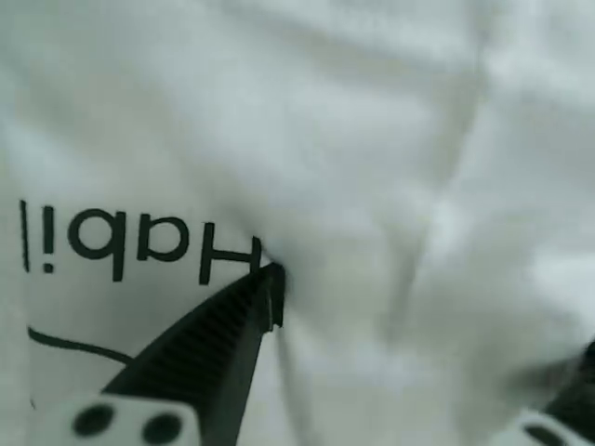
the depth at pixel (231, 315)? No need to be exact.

12 cm.

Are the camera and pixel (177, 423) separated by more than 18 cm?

No.

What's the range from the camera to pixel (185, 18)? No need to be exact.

11 cm.

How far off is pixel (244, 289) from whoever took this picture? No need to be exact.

13 cm.

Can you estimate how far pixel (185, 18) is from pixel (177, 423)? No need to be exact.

10 cm.

